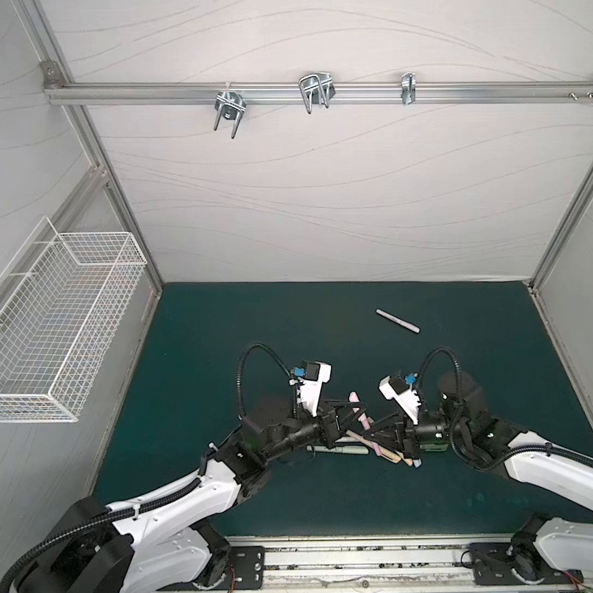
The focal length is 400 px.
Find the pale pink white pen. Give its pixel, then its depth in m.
(399, 320), 1.150 m
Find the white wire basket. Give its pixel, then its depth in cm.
(40, 331), 71.3 cm
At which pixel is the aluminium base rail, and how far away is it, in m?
(309, 568), 0.763 m
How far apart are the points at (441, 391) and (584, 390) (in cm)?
64.4
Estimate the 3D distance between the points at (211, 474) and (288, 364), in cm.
20.9
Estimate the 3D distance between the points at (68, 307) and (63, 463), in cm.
33.4
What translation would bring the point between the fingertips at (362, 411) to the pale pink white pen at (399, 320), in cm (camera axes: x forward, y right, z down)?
40.3, 13.5, -17.1
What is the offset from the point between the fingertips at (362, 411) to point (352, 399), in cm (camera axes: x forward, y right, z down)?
-1.0, -2.1, -2.4
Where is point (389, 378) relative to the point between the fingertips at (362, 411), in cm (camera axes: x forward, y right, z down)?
-2.9, 4.6, -6.5
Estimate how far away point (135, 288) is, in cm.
77.9
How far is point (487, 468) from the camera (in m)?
0.608
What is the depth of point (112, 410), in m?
1.016
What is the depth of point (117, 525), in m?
0.444
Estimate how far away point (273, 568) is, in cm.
76.2
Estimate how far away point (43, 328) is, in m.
0.719
